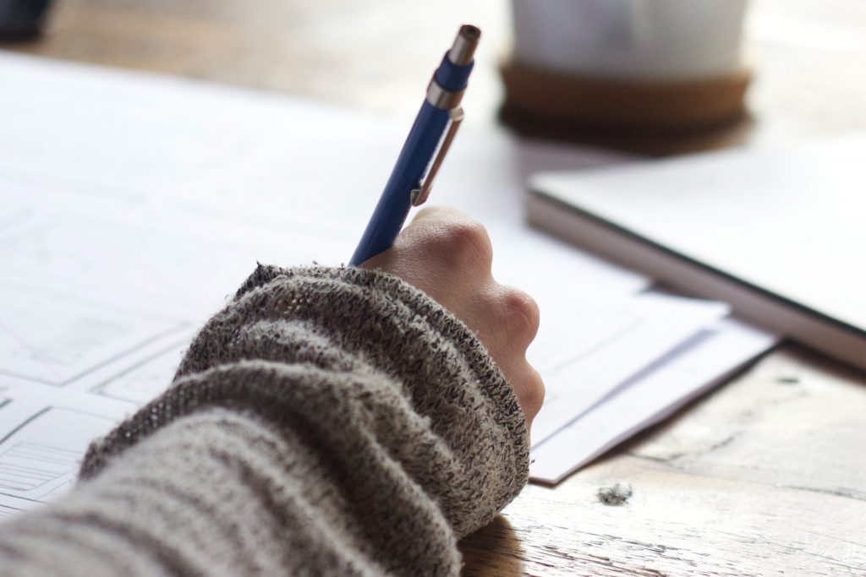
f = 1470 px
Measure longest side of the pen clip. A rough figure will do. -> I'd say 37mm.
